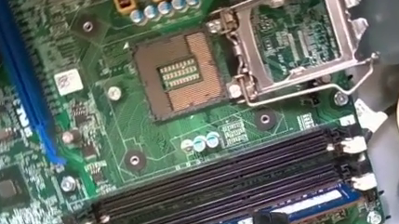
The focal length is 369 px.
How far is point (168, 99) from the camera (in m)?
0.198
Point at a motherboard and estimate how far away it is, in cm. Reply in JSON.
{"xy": [86, 110], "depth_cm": 19.8}
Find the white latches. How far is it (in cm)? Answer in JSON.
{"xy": [355, 145], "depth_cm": 18.8}
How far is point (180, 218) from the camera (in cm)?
20.2
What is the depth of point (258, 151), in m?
0.199
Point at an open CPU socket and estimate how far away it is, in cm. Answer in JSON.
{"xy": [177, 75], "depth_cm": 19.8}
